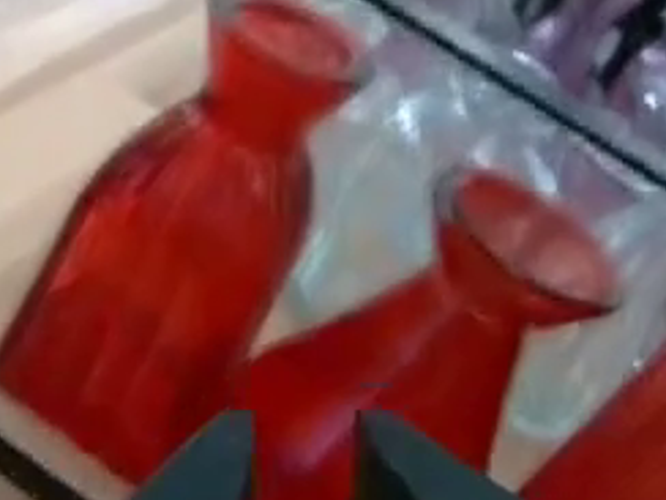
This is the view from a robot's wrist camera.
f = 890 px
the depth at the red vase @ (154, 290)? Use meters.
0.198 meters
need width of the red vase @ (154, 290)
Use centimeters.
4.7 centimeters
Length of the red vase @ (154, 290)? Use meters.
0.117 meters
